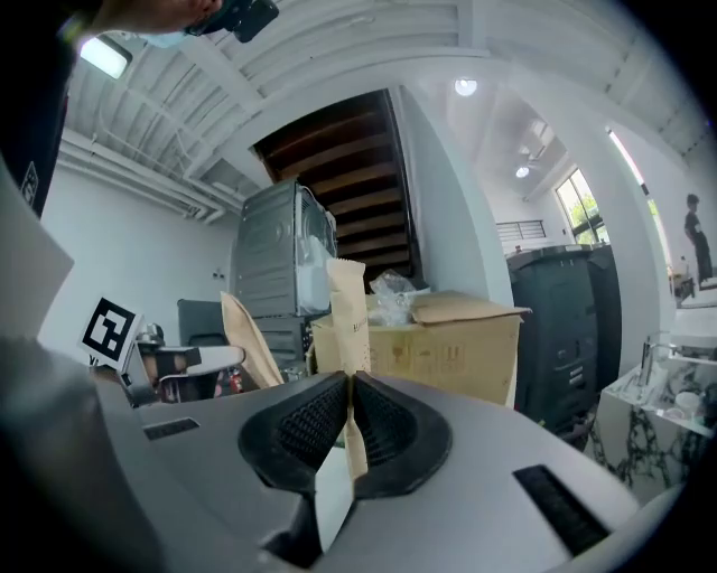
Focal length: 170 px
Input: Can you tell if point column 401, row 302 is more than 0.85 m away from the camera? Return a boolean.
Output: false
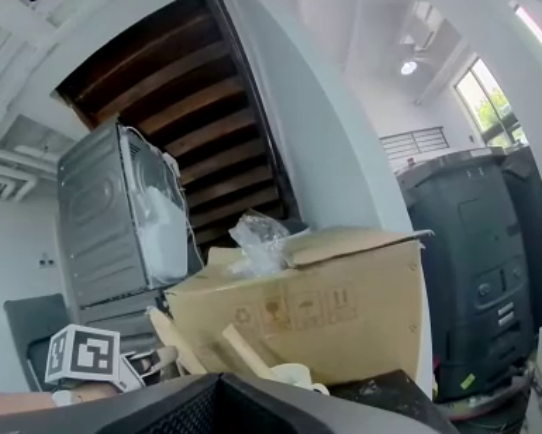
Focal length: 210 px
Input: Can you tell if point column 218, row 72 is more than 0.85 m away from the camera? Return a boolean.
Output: true
